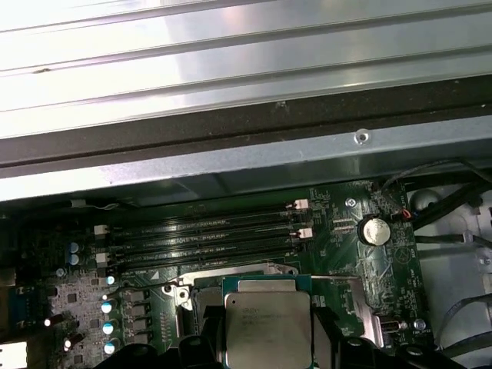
Q1. Jaw opening for the coin battery located at 374,231? Use cm.
A1. 2.3

Q2. Of the coin battery located at 374,231 and the cpu located at 267,327, which has the smaller depth?
A2. cpu

